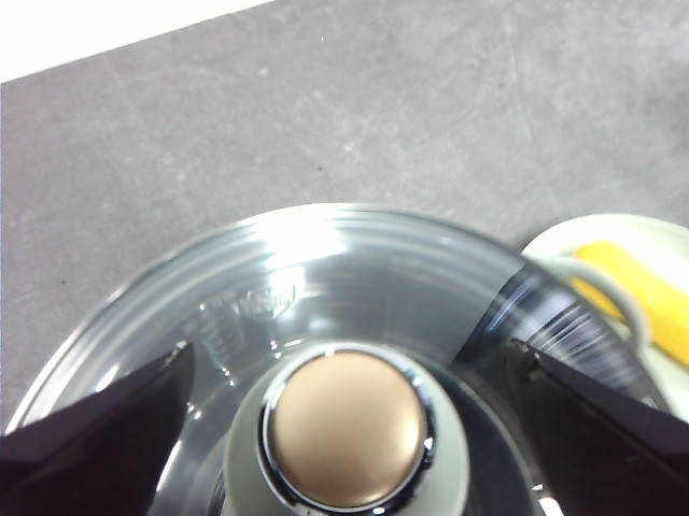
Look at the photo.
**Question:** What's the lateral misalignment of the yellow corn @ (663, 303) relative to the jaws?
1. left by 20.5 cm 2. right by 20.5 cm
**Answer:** 2

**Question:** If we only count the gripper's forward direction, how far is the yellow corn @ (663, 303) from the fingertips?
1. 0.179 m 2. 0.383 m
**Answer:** 1

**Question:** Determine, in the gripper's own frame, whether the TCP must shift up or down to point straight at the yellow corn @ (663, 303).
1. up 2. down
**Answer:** 2

